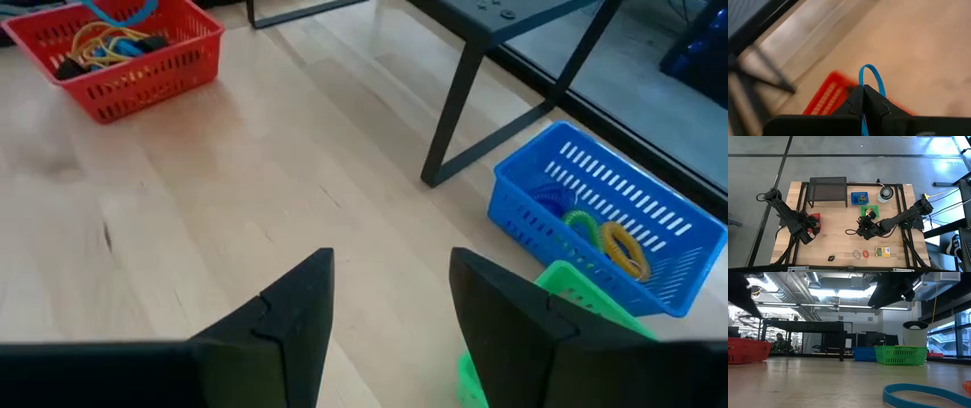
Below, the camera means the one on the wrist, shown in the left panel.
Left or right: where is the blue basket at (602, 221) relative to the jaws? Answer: right
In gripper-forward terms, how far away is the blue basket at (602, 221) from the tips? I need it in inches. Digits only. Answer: 8.5
